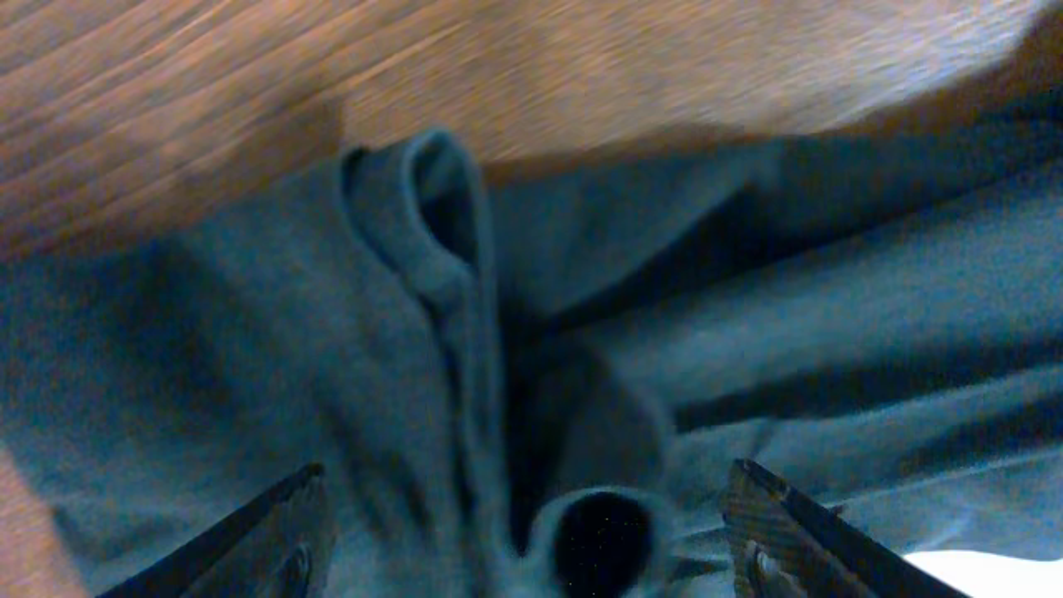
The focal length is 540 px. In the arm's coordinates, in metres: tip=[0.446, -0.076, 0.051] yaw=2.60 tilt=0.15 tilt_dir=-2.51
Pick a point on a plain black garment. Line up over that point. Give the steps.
Plain black garment: pixel (525, 349)
Where the gripper would land: (519, 382)
Gap right in the picture ~ 0.003 m
Gap up in the picture ~ 0.007 m
Picture right, in the arm's axes = (cos(yaw), sin(yaw)) = (cos(2.60), sin(2.60)) = (-0.857, 0.516)
Picture up, in the arm's axes = (-sin(yaw), cos(yaw)) = (-0.516, -0.857)
Move = gap right * picture right + gap up * picture up = 0.003 * (-0.857, 0.516) + 0.007 * (-0.516, -0.857) = (-0.006, -0.004) m
Target = tip + move = (0.446, -0.076) + (-0.006, -0.004) = (0.440, -0.080) m
Length of the move = sqrt((-0.006)**2 + (-0.004)**2) = 0.007 m
Lined up already (within 0.02 m)? 0.007 < 0.02, so yes
